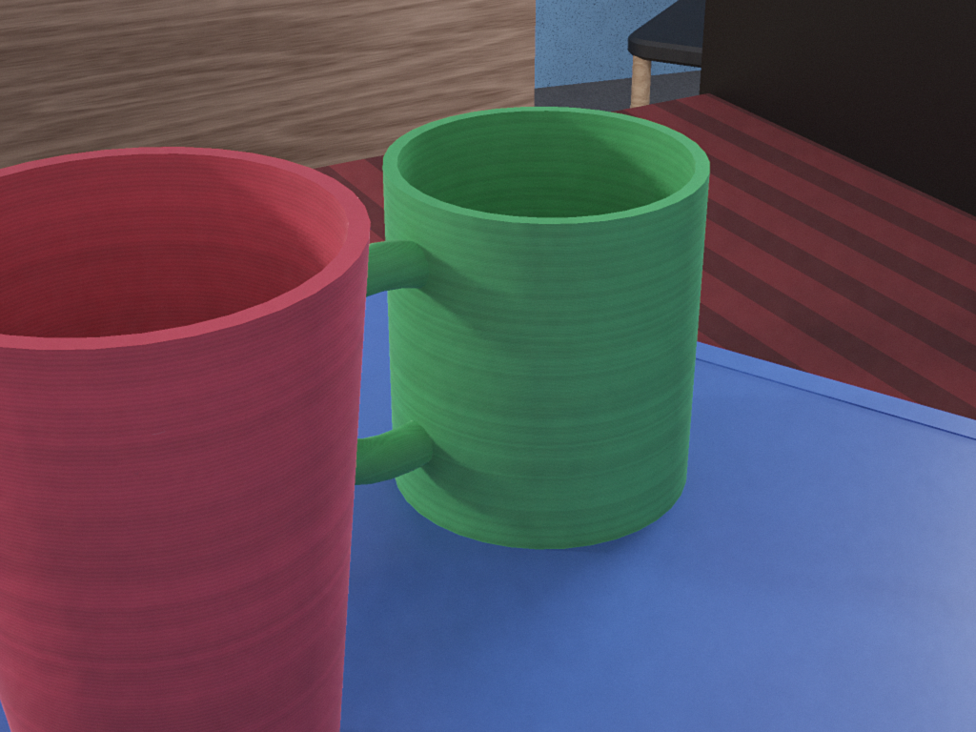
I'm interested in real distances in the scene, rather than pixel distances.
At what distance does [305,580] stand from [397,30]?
1.113m

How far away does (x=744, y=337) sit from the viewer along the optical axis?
2.492 ft

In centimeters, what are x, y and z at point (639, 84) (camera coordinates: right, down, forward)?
(22.7, -42.4, 224.4)

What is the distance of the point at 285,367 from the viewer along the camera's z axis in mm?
188

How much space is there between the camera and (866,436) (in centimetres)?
36.6

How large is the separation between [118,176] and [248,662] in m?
0.078

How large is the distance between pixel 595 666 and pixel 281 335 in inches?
5.14

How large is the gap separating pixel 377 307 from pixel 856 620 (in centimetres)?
17.8

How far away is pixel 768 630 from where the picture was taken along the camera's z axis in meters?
0.300

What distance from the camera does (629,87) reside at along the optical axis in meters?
3.477

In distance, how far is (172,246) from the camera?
0.776 ft

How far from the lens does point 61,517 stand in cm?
18.8

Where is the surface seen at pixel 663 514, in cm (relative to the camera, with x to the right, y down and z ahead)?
(4.0, 3.3, 33.6)

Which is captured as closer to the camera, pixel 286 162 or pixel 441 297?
pixel 286 162

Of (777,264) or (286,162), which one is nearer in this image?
(286,162)

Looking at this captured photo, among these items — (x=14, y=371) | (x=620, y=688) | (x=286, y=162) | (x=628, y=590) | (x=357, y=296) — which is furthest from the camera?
(x=628, y=590)

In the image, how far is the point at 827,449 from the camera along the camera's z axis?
360mm
